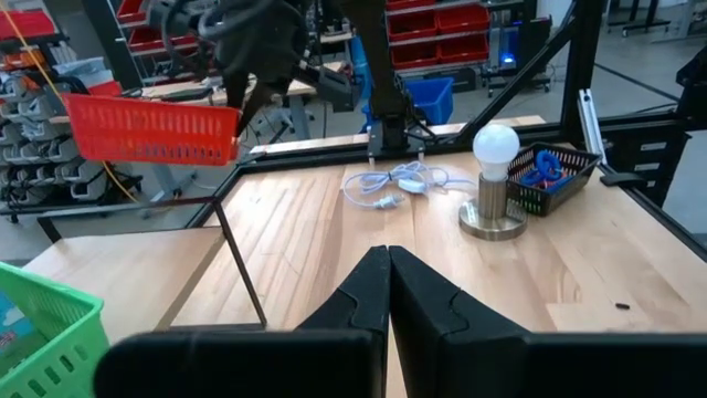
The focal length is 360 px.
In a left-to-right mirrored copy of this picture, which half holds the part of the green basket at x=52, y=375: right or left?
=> right
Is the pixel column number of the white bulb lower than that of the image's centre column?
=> no
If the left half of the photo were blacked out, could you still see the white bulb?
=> yes
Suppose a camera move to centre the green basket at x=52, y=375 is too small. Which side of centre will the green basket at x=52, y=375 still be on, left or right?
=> left
